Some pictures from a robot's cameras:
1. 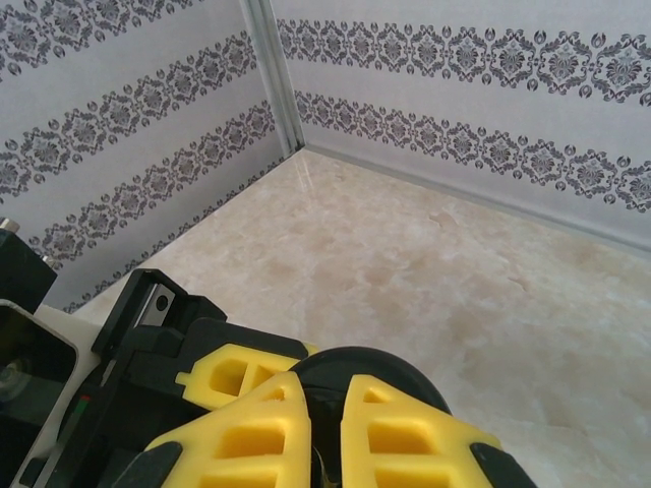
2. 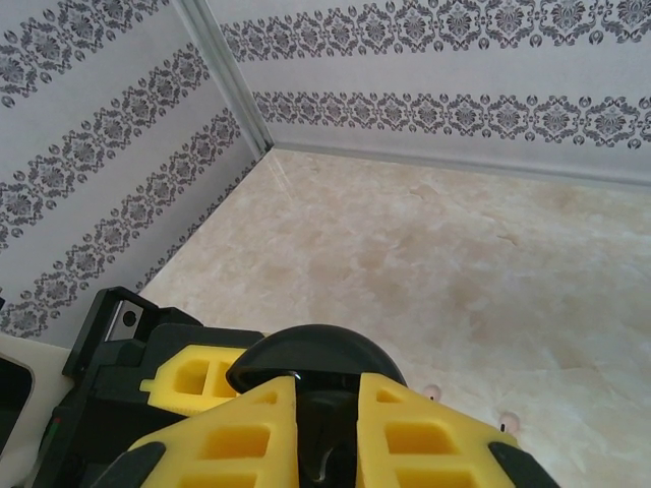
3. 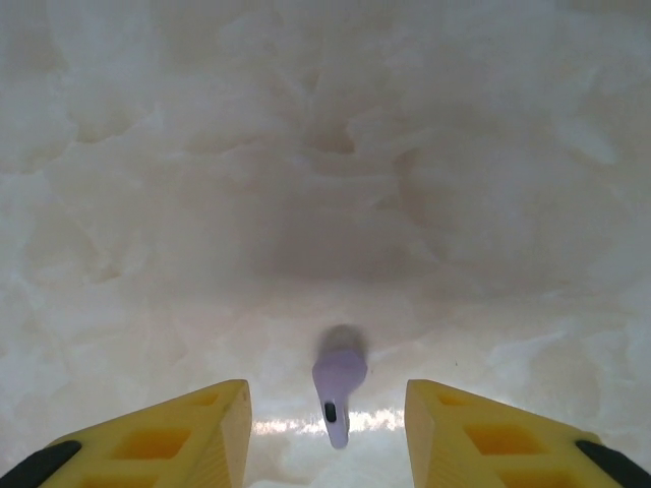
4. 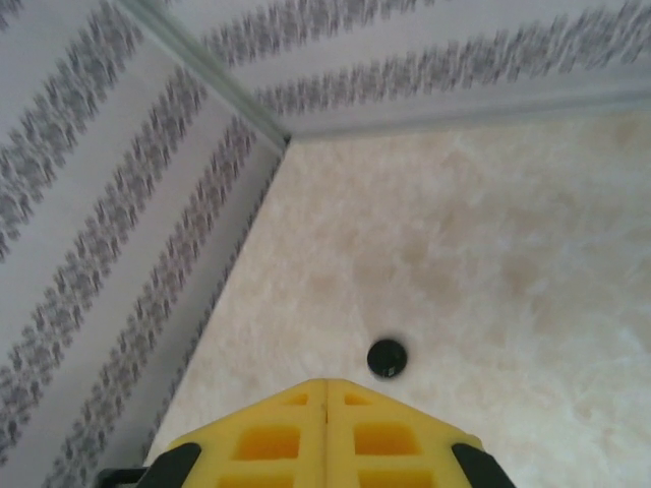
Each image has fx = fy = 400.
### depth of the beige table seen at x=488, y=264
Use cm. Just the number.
45.7

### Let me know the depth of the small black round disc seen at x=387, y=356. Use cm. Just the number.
46.1

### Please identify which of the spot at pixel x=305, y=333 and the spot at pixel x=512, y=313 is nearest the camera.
spot at pixel x=512, y=313

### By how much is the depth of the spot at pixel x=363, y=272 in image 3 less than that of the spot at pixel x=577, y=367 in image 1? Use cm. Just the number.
28.8

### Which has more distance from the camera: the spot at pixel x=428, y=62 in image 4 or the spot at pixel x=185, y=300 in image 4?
spot at pixel x=185, y=300 in image 4

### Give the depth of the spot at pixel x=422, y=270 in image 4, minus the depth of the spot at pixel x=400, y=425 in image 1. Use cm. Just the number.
43.4

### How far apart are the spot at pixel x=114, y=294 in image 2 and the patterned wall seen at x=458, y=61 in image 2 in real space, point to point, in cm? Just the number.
53.2

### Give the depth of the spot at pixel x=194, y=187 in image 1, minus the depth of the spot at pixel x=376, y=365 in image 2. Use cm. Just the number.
68.0

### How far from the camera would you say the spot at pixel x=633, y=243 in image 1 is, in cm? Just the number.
51.2

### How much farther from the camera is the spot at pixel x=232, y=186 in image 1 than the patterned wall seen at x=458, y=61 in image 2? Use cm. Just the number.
30.5

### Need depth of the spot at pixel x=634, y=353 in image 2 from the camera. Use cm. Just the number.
37.8

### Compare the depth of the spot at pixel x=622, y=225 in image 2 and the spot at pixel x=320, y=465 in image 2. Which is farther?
spot at pixel x=622, y=225 in image 2

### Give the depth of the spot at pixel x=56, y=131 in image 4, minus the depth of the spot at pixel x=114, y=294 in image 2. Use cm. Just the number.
42.1

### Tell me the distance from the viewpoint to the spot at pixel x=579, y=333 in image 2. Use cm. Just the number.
40.5

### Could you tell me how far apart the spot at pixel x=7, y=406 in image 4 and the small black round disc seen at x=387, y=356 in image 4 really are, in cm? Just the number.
54.2

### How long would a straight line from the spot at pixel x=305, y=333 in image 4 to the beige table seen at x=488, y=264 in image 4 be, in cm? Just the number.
26.5

